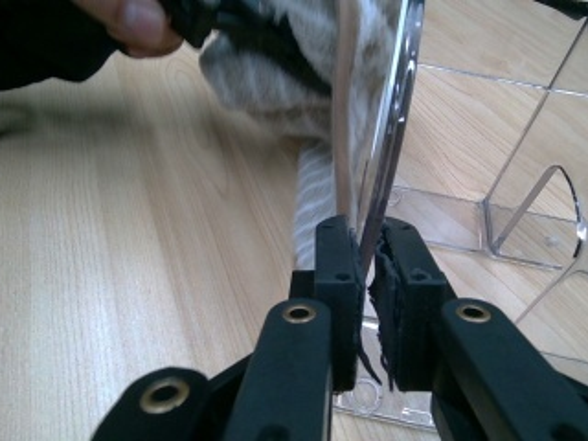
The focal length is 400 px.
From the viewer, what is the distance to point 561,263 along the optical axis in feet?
0.731

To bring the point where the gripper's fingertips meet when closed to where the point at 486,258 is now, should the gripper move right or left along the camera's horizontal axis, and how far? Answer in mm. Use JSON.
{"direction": "right", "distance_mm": 93}

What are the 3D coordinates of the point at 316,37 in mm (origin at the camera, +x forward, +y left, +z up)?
(173, -10, 80)

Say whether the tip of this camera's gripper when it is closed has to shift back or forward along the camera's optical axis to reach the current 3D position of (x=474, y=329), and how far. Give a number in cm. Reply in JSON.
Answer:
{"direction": "back", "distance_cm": 4.8}

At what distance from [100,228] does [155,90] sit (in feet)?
0.450

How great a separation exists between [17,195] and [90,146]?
0.173 ft

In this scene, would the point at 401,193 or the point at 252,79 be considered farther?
the point at 401,193

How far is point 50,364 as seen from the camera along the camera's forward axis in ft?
0.591

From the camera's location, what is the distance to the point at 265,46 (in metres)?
0.178

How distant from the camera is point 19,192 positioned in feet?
0.805

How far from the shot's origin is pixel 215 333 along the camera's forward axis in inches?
7.49

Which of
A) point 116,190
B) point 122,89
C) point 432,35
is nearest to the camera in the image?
point 116,190

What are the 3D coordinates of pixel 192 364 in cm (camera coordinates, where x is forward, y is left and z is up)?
(18.1, 4.4, -6.4)

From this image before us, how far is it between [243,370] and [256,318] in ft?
0.425

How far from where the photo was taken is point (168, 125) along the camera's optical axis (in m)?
0.290

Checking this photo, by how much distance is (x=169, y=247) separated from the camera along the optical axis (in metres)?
0.222

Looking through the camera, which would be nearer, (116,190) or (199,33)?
(199,33)

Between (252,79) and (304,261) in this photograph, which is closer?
(252,79)

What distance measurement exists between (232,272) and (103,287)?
6.2 cm

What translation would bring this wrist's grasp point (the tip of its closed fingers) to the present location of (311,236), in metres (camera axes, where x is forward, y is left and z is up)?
(0.118, 0.009, -0.002)

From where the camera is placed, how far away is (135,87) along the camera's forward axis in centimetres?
32.0

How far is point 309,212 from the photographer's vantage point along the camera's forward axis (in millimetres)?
239

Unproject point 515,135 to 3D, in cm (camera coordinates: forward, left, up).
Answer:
(30.2, -17.6, 6.8)

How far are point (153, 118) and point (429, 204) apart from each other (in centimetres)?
20.2

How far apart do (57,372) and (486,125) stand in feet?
1.041

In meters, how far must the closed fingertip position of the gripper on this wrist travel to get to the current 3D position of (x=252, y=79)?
0.110

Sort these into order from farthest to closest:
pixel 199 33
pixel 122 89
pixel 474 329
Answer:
pixel 122 89, pixel 199 33, pixel 474 329
